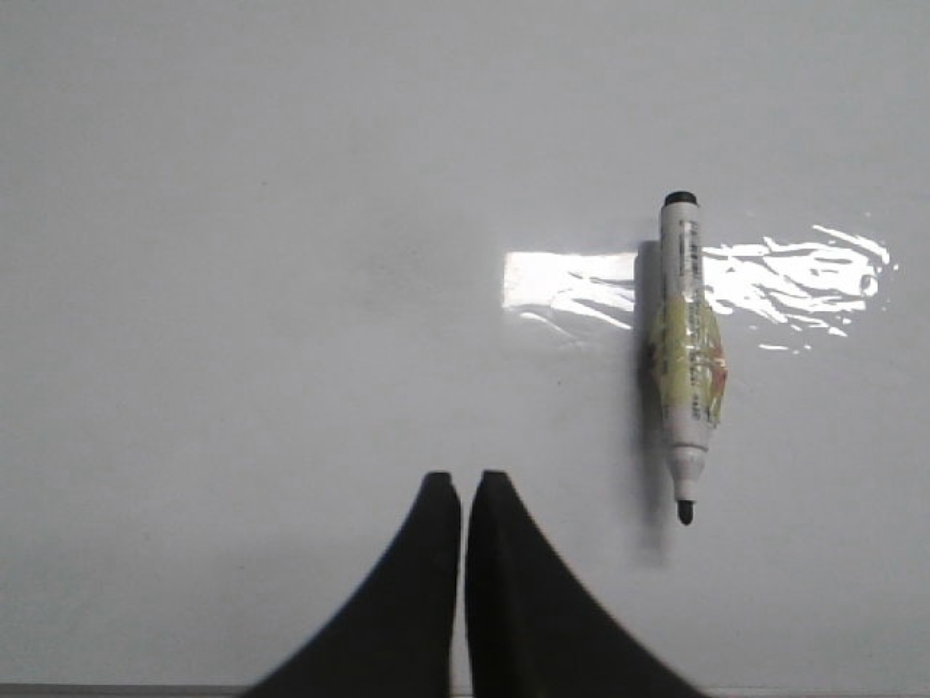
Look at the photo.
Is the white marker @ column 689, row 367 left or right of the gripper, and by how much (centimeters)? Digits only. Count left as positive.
-8.4
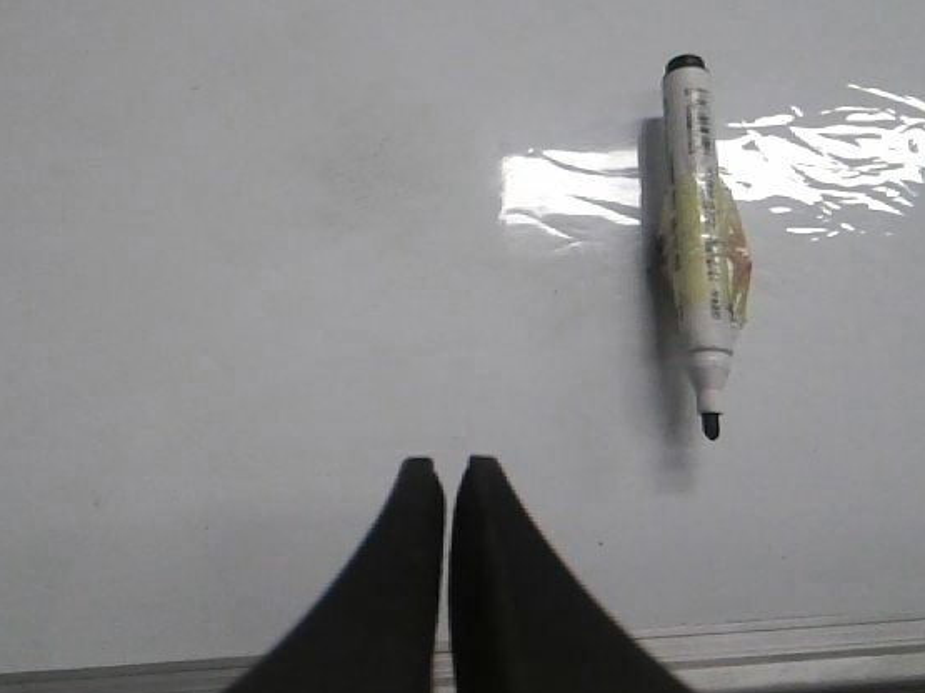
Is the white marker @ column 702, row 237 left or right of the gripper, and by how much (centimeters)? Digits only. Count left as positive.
-8.2
